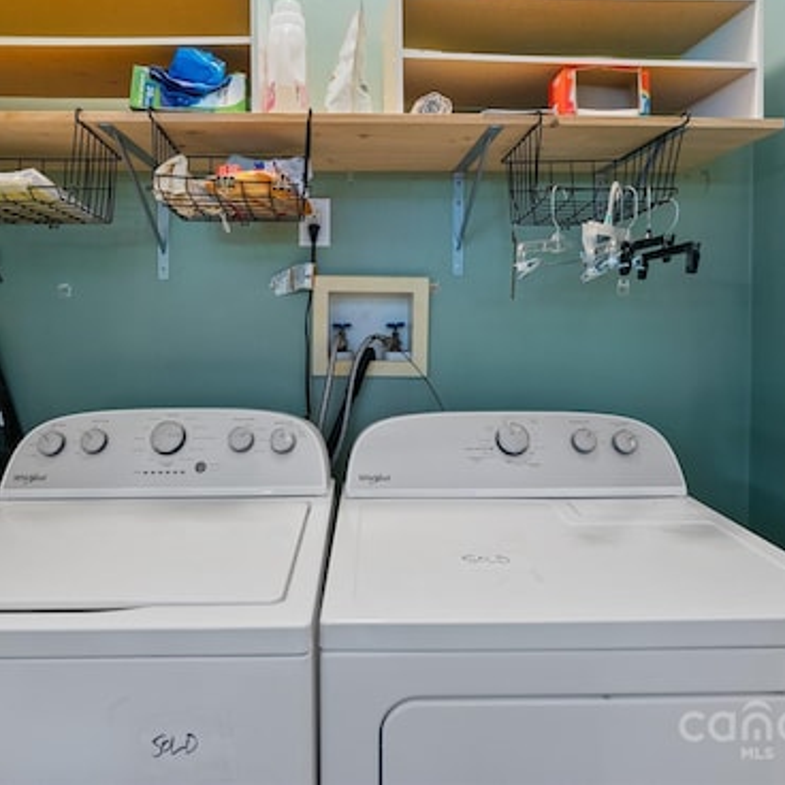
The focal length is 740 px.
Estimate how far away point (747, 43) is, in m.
1.119
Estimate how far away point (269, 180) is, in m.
1.057
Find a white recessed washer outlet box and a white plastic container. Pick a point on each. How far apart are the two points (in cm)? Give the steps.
White recessed washer outlet box: at (367, 321), depth ≈ 137.2 cm
White plastic container: at (286, 58), depth ≈ 115.1 cm
Offset in the image plane ≈ 42.5 cm
Depth offset = 137.2 - 115.1 = 22.1 cm
Total distance = √(offset in the image plane² + depth offset²) = √(42.5² + 22.1²) = 47.9 cm
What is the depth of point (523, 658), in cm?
76.3
